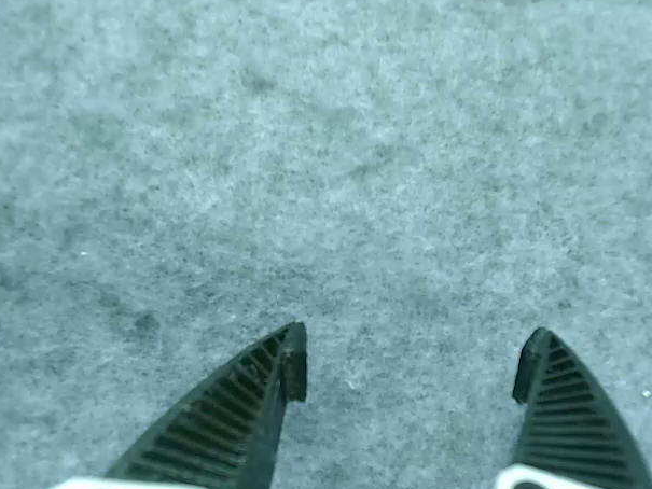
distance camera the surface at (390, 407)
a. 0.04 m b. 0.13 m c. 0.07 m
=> b. 0.13 m
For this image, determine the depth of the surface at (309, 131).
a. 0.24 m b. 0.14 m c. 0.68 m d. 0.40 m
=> b. 0.14 m
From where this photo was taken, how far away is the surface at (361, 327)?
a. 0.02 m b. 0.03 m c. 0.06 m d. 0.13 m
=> d. 0.13 m
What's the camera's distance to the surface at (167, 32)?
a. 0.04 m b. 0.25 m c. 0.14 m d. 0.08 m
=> c. 0.14 m
